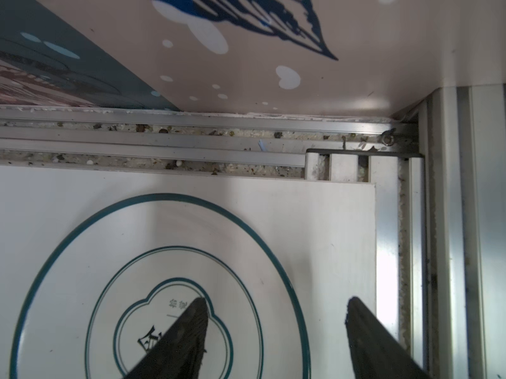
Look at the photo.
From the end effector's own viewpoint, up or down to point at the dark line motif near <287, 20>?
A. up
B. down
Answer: A
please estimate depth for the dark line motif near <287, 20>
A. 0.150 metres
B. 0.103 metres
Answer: B
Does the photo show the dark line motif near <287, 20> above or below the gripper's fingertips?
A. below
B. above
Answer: B
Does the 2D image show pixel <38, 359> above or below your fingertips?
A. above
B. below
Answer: B
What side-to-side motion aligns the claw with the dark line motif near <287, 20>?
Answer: 0.007 metres right
